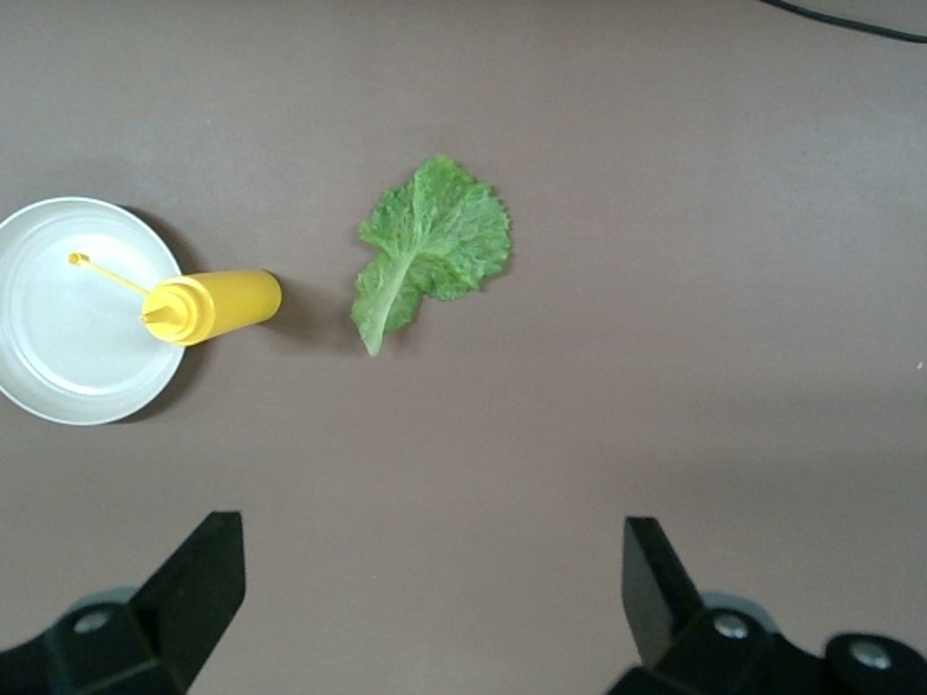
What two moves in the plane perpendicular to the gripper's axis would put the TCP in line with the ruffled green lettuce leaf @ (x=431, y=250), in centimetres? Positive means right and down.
-2.8, -5.3
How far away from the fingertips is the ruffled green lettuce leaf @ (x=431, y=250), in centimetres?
39.3
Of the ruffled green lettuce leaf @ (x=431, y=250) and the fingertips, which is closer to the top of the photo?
the ruffled green lettuce leaf @ (x=431, y=250)
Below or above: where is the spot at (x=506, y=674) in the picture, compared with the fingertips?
below
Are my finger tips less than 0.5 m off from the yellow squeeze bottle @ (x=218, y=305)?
yes
